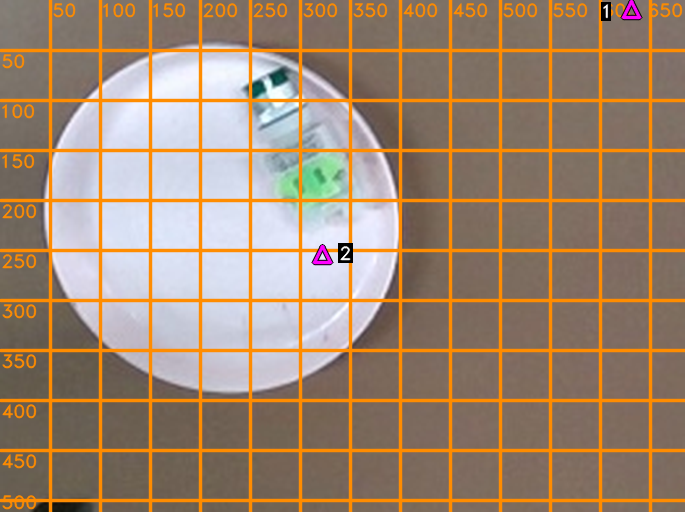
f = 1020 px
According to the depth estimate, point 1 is 48.7 centimeters from the camera.
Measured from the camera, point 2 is 54.7 centimeters away.
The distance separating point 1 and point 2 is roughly 20.5 centimeters.
